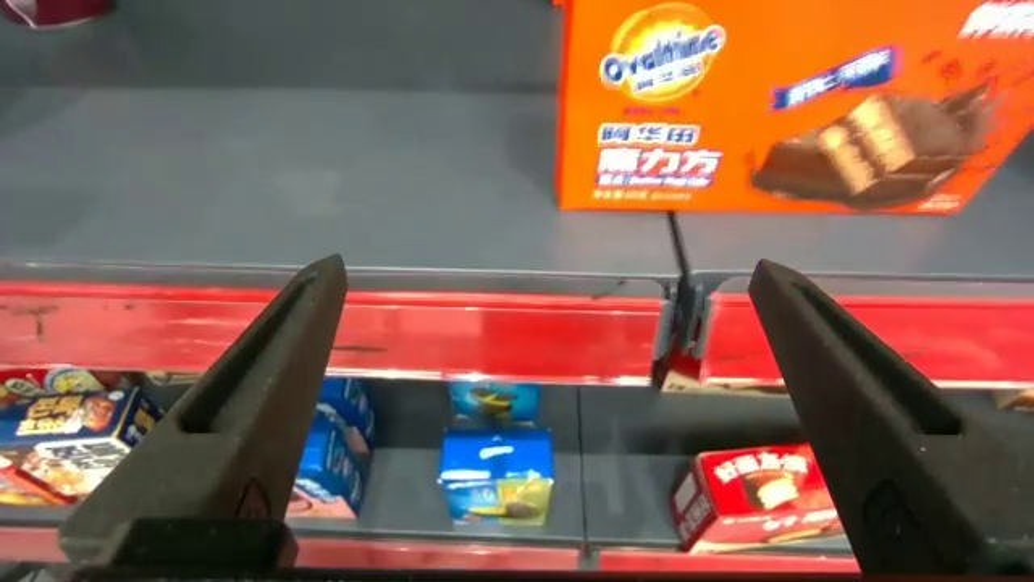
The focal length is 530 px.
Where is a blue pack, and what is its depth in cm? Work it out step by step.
Position in the image: (496, 461)
Edge pixels: (440, 476), (553, 476)
Size in pixels = 553 - 440 = 113 px
True size: about 9.9 cm
Depth = focal length * true size / size in pixels = 530 * 9.9 / 113 = 46.4 cm
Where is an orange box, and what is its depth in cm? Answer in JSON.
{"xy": [795, 105], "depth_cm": 19.4}
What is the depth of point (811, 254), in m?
0.22
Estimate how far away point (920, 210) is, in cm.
22.8
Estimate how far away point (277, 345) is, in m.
0.09
